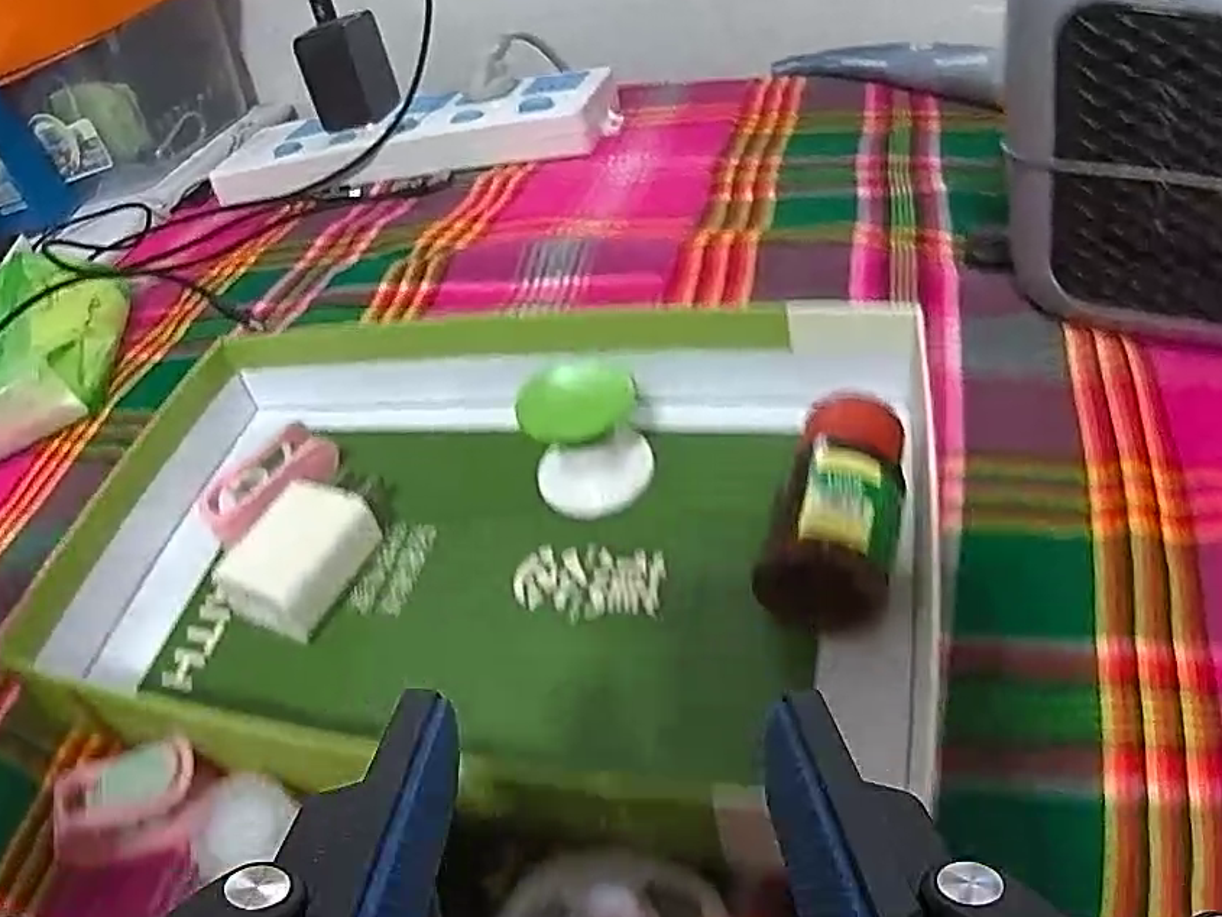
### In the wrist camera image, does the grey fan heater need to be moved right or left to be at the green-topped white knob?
left

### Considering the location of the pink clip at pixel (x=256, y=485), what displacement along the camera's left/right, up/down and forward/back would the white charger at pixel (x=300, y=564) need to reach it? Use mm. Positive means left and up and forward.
+30, +22, +41

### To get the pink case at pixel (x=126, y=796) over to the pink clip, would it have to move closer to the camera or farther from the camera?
farther

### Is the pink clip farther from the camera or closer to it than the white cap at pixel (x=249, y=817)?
farther

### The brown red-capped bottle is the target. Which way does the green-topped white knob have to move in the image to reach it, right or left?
right

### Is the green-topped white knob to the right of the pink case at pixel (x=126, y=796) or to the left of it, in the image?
right

